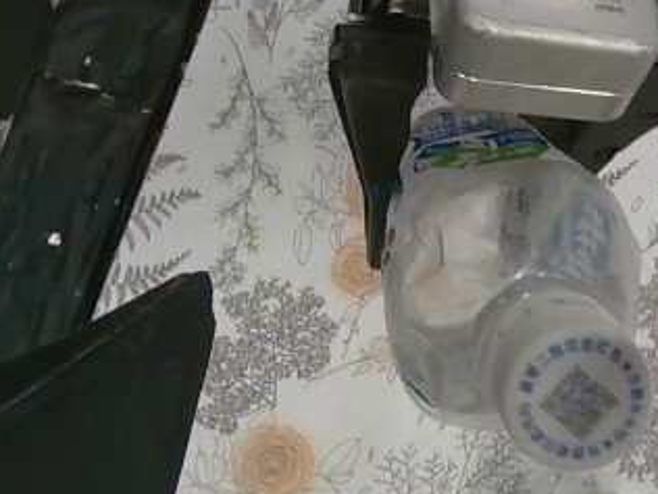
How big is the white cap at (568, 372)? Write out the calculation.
Actual size ≈ 3.4 cm
Endpoints: (561, 292), (578, 469)
Size in the image = sqrt((578 - 561)^2 + (469 - 292)^2) = 178 px
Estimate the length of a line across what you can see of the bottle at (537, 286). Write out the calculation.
Actual size ≈ 6.2 cm
Endpoints: (386, 297), (638, 279)
Size in the image = sqrt((638 - 386)^2 + (297 - 279)^2) = 253 px
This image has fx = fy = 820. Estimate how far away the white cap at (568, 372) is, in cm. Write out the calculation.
Depth = focal length * actual size / size in the image = 820 * 3.4 / 178 = 15.7 cm
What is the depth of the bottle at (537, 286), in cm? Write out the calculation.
Depth = focal length * actual size / size in the image = 820 * 6.2 / 253 = 20.1 cm
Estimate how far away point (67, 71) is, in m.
0.406
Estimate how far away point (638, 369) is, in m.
0.152
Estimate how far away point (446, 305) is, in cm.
18.6
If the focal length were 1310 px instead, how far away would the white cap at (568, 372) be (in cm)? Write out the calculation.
Depth = focal length * actual size / size in the image = 1310 * 3.4 / 178 = 25.0 cm
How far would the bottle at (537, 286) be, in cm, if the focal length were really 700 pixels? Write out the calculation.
Depth = focal length * actual size / size in the image = 700 * 6.2 / 253 = 17.2 cm
